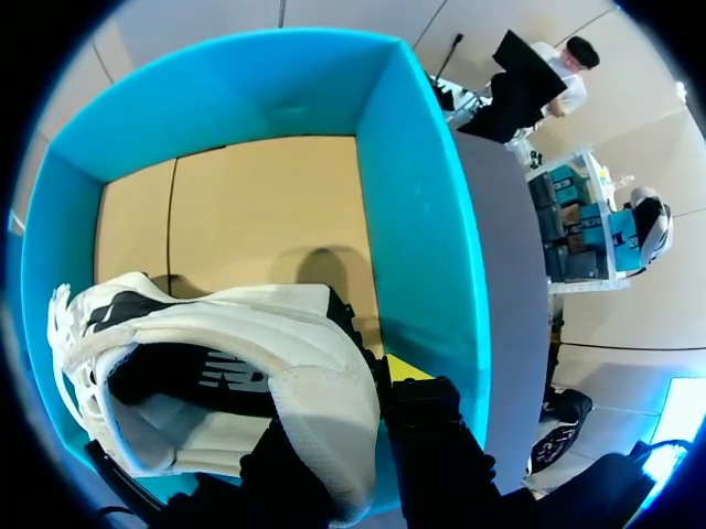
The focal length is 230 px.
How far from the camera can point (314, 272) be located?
210 mm

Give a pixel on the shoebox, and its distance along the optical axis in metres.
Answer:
[419, 165], 0.125 metres

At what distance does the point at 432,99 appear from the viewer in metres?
0.104

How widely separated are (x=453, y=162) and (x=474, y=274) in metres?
0.056

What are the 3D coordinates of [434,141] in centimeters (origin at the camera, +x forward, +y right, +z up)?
(10.7, 3.5, 6.9)

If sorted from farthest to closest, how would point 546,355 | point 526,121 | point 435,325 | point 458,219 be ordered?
point 526,121 → point 546,355 → point 435,325 → point 458,219

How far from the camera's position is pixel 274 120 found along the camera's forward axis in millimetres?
177

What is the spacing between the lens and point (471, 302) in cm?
10.0

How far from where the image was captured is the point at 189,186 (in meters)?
0.176

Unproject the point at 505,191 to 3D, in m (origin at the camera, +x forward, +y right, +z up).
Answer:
(0.308, 0.218, 0.127)

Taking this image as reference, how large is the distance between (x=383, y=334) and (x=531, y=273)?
0.268m

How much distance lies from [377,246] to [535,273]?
28.7cm

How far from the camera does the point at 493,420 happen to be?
26.5 cm

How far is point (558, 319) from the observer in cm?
137.7

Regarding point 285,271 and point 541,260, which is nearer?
point 285,271

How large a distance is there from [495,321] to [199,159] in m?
0.413

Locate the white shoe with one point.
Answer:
(222,365)

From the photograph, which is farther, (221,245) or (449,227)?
(221,245)

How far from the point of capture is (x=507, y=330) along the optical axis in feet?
0.922
